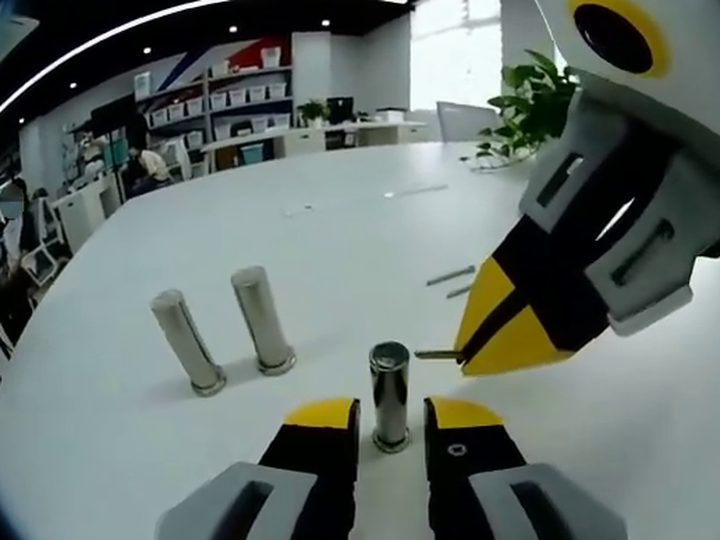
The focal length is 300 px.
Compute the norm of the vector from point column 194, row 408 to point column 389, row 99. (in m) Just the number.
5.049
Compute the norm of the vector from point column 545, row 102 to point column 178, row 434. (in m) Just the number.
0.872
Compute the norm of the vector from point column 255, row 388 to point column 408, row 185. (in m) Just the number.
0.448
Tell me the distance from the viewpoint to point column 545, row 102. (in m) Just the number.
0.546
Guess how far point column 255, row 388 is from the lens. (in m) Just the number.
0.158
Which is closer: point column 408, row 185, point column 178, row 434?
point column 178, row 434
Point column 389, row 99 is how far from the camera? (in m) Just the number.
4.255
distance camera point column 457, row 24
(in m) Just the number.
2.499
